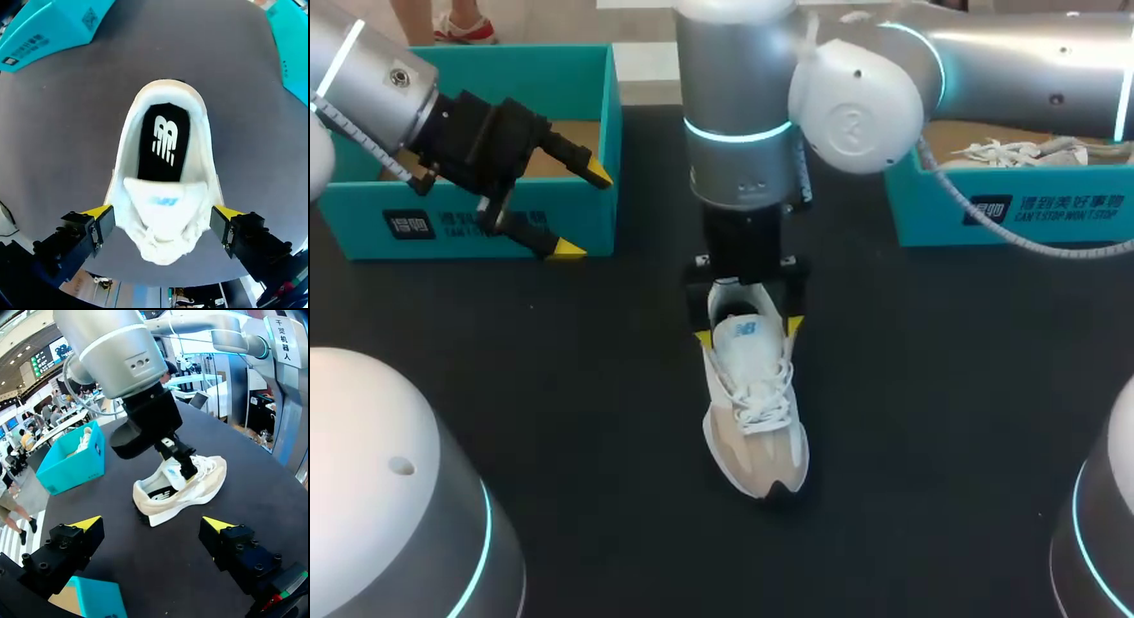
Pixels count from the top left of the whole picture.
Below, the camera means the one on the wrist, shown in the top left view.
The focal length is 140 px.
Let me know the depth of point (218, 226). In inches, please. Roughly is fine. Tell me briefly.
Approximately 3 inches.
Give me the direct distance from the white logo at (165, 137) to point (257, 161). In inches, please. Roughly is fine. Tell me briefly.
Approximately 7 inches.
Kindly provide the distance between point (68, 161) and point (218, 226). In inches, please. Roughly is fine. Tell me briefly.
Approximately 10 inches.
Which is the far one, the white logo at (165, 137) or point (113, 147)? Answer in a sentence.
Point (113, 147) is the farther one.
